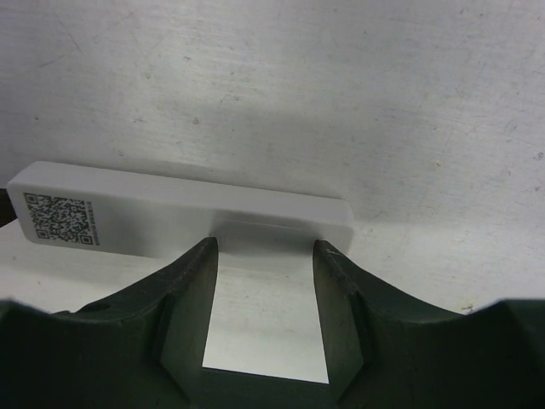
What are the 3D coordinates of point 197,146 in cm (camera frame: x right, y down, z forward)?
(-3.2, -2.5, 14.7)

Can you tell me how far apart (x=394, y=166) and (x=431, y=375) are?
0.112 meters

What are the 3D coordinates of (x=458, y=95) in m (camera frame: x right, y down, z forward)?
(0.073, -0.042, 0.129)

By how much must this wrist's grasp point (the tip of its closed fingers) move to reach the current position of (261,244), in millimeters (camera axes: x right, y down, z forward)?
(-1, 0, 2)

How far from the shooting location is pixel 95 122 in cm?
14.3

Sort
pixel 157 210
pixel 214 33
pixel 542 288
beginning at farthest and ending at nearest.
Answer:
pixel 542 288
pixel 157 210
pixel 214 33

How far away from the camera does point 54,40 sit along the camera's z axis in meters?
0.125

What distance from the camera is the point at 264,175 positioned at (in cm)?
15.4

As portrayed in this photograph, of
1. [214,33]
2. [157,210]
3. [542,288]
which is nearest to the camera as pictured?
[214,33]

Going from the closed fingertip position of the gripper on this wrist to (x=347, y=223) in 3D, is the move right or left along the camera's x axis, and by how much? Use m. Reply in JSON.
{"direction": "right", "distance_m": 0.036}

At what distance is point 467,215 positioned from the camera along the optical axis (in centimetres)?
16.0

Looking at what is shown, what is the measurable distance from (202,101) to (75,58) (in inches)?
1.99

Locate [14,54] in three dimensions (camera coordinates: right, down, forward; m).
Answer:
(-0.099, -0.057, 0.129)

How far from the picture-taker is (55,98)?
0.138 m

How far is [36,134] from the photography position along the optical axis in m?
0.147

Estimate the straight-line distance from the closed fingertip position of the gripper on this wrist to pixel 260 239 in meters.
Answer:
0.003

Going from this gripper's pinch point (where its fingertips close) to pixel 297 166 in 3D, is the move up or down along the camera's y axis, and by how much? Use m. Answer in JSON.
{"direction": "up", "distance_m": 0.035}

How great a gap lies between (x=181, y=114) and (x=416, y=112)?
96 mm

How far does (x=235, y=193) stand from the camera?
15.0 centimetres

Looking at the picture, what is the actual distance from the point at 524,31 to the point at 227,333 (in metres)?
0.218

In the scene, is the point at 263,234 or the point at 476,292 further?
the point at 476,292

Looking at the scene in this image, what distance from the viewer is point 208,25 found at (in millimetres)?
119

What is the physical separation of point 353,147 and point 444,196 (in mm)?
51

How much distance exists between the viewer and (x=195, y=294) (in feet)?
0.338

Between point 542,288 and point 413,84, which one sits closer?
point 413,84

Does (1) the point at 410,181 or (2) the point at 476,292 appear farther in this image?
(2) the point at 476,292

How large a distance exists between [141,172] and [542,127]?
172 millimetres
